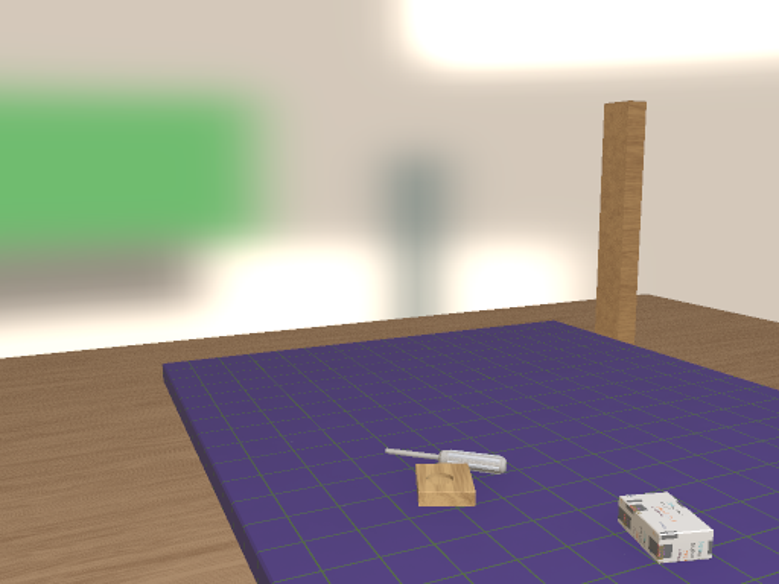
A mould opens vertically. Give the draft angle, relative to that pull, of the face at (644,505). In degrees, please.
89°
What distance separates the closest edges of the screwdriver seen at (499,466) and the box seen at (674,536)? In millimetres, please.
123 millimeters
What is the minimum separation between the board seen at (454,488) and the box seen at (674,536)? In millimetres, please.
120 millimeters
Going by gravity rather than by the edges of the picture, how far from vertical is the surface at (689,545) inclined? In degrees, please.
0°
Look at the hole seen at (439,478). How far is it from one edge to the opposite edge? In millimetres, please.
25 millimeters
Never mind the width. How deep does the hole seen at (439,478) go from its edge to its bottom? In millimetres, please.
4 millimeters
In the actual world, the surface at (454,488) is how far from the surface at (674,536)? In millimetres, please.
185 millimeters
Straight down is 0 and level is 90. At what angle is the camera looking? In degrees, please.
80°
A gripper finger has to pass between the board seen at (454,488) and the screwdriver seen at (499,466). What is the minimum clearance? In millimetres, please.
8 millimeters
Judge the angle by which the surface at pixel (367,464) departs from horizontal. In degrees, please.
0°
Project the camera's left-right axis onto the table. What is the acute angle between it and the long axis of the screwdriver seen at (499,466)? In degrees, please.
19°
